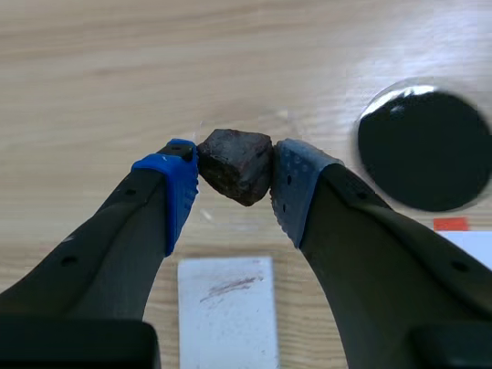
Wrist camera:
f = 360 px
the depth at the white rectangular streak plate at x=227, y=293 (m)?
0.227 m.
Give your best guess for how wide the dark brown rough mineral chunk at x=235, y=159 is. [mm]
28 mm.
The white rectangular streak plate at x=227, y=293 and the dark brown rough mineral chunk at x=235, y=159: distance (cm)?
12.9 cm.
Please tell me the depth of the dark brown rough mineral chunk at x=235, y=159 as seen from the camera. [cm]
13.1 cm.
